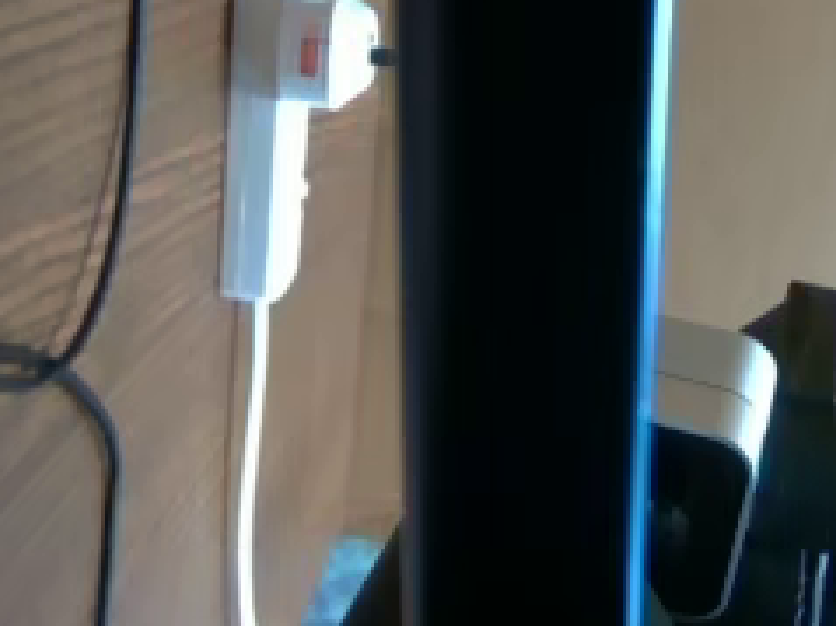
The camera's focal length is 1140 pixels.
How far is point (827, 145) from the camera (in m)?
0.926
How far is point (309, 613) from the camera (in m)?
0.861
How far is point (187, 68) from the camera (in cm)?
45.7
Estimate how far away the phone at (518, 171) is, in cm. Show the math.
Actual size: about 1.2 cm
Edges: (400, 171), (659, 171)
Apparent size = 659 - 400 = 259 px
Depth = focal length * actual size / apparent size = 1140 * 1.2 / 259 = 5.3 cm
